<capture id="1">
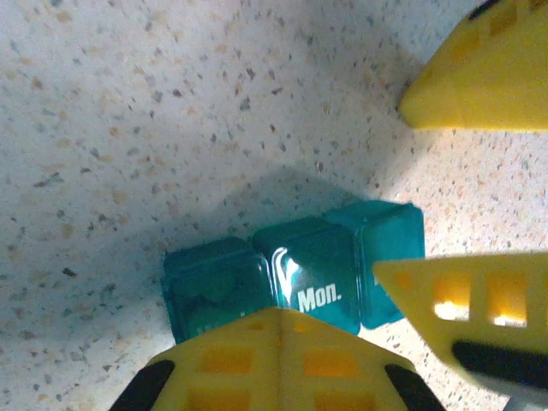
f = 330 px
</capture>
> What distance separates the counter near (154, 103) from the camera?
9.6 centimetres
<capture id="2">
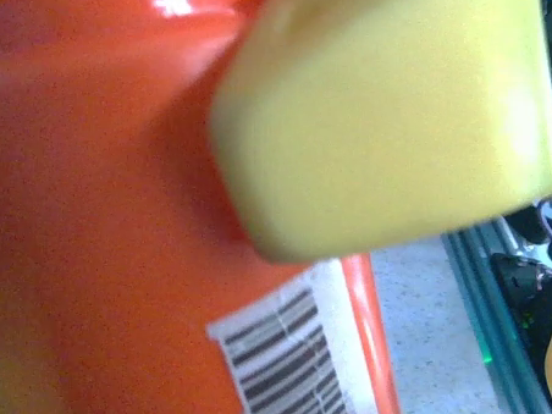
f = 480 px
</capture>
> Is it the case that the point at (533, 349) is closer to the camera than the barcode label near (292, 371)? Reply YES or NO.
NO
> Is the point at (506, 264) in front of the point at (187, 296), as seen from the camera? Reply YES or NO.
NO
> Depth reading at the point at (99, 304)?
4.1 centimetres
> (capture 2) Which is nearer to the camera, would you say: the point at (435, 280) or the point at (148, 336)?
the point at (148, 336)
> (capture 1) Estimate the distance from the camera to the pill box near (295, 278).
9.7 centimetres
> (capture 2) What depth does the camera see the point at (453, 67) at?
3.7 centimetres
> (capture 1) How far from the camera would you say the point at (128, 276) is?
10.0 centimetres
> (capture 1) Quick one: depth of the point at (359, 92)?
12.2 centimetres
